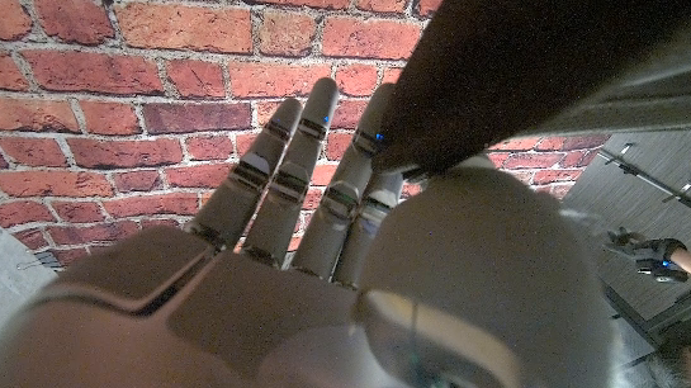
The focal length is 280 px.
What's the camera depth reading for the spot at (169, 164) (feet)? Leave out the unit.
2
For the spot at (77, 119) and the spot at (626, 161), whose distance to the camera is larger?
spot at (626, 161)
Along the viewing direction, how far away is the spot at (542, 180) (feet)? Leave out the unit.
3
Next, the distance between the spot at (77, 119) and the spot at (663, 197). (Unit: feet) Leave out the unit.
8
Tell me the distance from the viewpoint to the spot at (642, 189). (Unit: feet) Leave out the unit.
6
